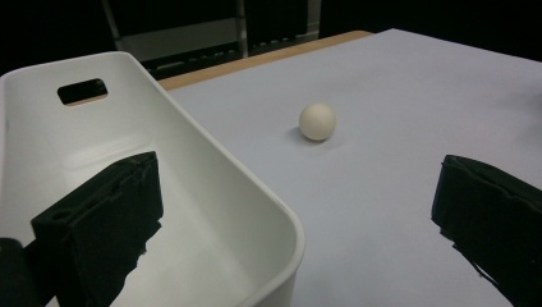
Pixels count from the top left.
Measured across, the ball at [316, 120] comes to 0.04 metres.
